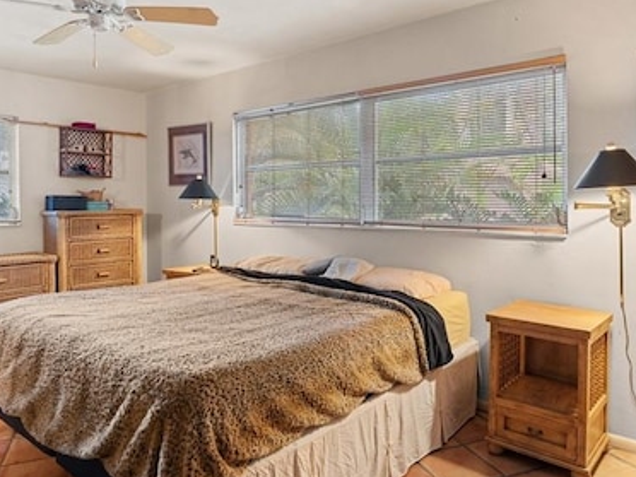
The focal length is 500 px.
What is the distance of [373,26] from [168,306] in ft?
7.23

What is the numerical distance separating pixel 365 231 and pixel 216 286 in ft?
3.60

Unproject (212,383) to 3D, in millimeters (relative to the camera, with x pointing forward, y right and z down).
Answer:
(1576, -329, 453)

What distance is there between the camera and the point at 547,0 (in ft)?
8.75

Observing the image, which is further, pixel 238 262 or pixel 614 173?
pixel 238 262

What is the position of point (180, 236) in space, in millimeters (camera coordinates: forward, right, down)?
(4890, -1353, -19)

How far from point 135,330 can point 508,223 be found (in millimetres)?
2075

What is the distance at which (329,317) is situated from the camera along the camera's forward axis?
234 cm

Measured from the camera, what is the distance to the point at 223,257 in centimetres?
448

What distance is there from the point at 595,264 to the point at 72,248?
12.9ft

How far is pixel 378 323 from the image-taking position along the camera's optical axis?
7.46 feet

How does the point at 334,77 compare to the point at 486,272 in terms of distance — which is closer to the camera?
the point at 486,272

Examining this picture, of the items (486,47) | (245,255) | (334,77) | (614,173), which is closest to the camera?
(614,173)

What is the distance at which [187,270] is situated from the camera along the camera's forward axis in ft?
13.0

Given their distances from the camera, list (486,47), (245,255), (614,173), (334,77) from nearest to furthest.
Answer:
(614,173) < (486,47) < (334,77) < (245,255)

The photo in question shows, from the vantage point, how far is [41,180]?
4495mm

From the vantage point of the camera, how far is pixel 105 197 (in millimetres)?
4951

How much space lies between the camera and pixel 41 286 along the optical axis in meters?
4.13

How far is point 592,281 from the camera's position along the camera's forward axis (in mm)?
2608

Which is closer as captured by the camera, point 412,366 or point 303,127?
point 412,366

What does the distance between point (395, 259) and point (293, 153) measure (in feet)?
4.05

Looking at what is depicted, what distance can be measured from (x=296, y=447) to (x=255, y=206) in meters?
2.71

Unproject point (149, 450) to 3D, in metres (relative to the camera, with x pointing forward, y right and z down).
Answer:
(1.51, -0.50, 0.63)
